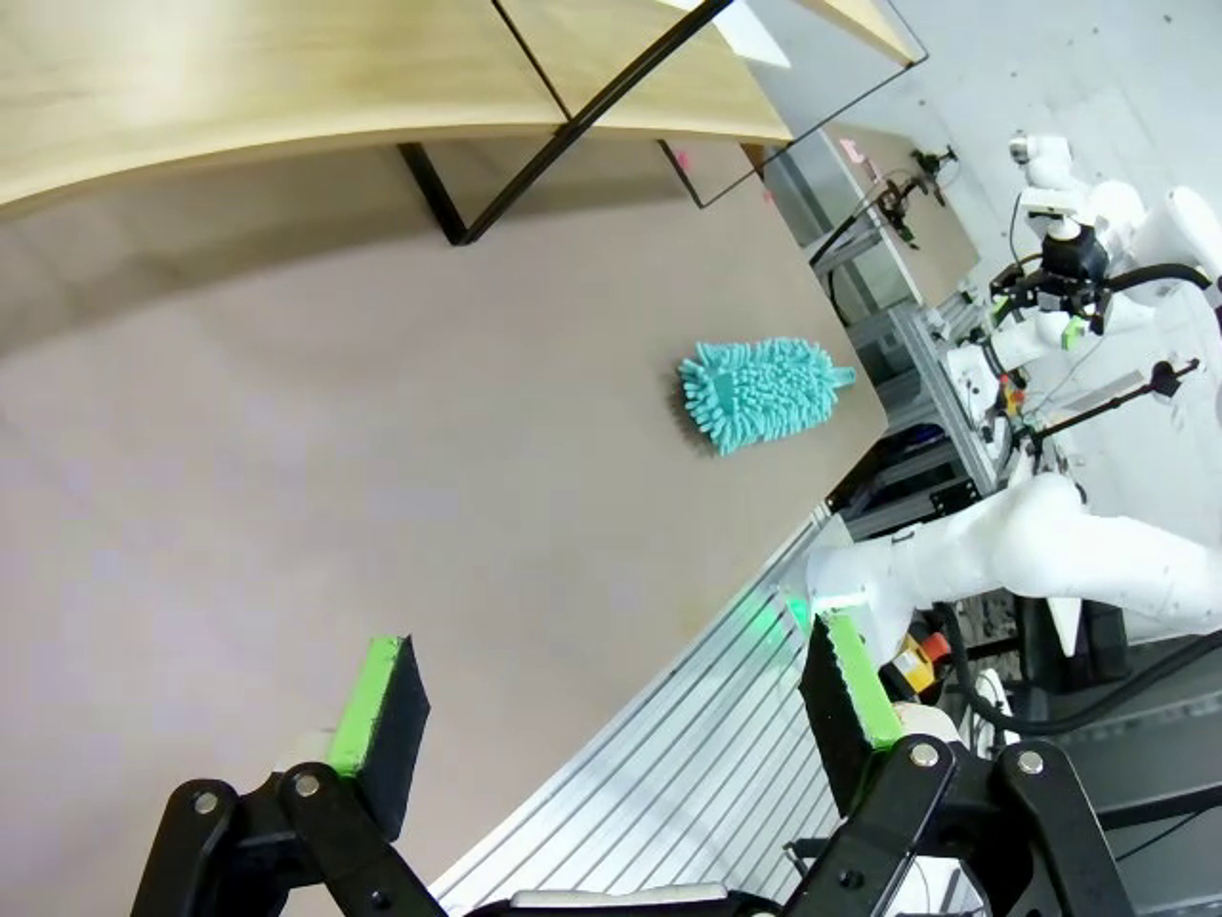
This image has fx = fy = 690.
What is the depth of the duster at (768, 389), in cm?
77.5
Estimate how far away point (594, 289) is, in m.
0.66
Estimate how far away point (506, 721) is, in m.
0.46
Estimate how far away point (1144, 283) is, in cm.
65.0
